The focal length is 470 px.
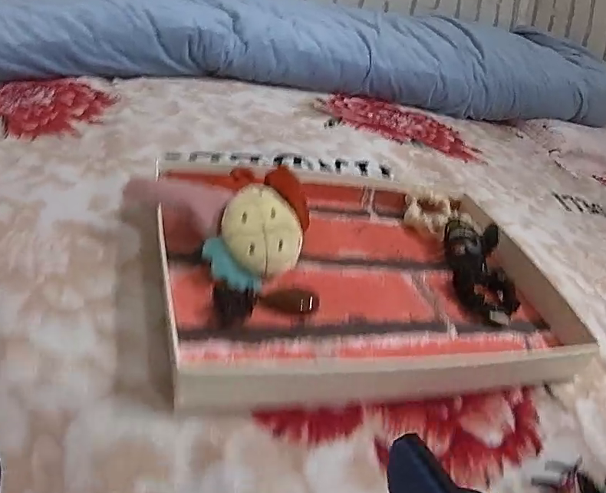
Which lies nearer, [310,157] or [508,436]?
[508,436]

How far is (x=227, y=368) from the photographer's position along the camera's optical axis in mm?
214

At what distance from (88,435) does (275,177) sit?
231 mm

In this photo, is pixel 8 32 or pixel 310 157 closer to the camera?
pixel 310 157

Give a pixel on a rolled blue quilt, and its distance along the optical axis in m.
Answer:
[176, 43], 0.730 m

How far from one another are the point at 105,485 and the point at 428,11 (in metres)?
1.458

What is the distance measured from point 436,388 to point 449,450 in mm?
39

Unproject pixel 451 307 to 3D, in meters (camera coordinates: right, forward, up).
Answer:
(0.121, 0.367, -0.045)

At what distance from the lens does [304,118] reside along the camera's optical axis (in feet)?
2.267

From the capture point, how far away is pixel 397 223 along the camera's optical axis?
0.466m

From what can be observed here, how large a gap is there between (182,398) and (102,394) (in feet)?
0.149

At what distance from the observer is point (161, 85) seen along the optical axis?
2.344 ft

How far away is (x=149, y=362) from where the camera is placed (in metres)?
0.250

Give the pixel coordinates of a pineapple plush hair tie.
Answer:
(261, 231)

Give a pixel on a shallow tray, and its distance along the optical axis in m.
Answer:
(383,385), 0.252 m

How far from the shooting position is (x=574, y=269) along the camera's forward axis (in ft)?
1.625

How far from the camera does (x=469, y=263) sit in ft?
1.315

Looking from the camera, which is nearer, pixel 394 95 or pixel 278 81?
pixel 278 81

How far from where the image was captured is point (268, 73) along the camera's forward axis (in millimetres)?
799

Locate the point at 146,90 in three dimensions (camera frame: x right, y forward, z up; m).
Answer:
(-0.231, 0.683, 0.248)
